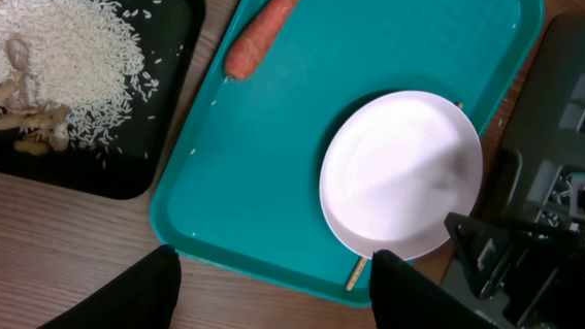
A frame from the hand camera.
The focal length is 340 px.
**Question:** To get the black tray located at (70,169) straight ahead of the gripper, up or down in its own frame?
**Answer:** Down

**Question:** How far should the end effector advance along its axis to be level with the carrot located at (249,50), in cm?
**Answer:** 22.1cm

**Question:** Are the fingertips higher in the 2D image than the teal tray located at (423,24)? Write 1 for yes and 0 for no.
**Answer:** 0

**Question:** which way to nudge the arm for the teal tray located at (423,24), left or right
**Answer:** Right

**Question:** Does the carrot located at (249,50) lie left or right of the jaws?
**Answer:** Left

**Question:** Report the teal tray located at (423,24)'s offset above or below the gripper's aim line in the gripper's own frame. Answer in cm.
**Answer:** 3.2cm up

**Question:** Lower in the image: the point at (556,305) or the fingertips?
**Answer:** The point at (556,305)

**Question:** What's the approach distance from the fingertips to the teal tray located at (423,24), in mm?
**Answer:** 296mm

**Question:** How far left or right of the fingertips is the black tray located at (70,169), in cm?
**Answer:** 17.9cm left

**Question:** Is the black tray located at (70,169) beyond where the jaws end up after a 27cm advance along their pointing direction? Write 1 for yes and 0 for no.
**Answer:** 0

